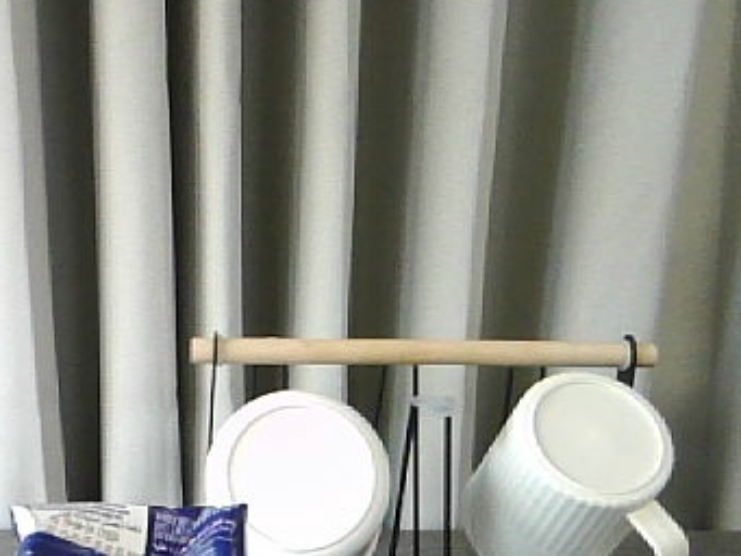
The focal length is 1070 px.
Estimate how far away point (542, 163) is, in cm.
70.0
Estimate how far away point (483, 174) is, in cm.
65.8
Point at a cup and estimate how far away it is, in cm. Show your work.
Position in the image: (574, 470)
Edges: (491, 445), (677, 524)
Size in pixels = sqrt((677 - 491)**2 + (524 - 445)**2) = 202 px
Real size ~ 9.1 cm
Distance from the camera = focal length * real size / size in pixels = 1070 * 9.1 / 202 = 48.2 cm
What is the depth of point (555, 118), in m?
0.69
